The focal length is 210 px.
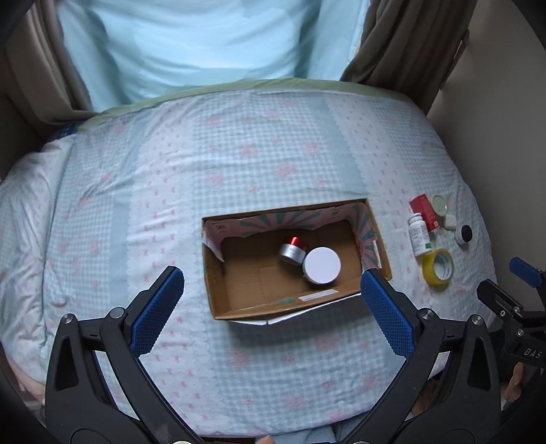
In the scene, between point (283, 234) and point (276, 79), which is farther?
point (276, 79)

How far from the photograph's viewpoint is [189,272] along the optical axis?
399 millimetres

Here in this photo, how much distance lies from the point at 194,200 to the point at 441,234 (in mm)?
683

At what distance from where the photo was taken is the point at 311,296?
0.338 m

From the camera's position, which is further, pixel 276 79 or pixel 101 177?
pixel 276 79

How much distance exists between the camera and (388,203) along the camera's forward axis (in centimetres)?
49.5

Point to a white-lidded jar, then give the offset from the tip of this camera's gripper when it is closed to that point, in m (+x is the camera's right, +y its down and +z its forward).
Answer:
(321,265), offset (0.091, 0.069, 0.241)

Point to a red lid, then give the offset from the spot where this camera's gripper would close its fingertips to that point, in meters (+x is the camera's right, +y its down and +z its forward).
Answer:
(294, 240), offset (0.041, 0.024, 0.262)

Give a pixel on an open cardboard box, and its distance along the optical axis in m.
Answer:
(213, 273), 0.344 m

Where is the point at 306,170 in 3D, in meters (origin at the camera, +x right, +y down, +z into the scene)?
(0.084, -0.097, 0.513)

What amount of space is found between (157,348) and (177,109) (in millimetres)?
674

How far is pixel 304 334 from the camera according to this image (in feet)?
1.188

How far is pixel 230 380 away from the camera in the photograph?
30.9cm

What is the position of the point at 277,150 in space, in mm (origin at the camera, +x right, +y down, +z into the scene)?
(14, -155, 534)

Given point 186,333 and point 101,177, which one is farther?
point 101,177

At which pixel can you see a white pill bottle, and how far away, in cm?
(419,234), 42.7 cm

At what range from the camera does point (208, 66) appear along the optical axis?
30.20 inches

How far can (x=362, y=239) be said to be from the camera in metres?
0.412

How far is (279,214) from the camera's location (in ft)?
1.232

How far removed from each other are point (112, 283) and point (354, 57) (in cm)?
111.7

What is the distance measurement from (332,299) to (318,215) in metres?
0.161

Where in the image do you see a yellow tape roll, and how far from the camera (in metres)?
[439, 266], 0.427 metres
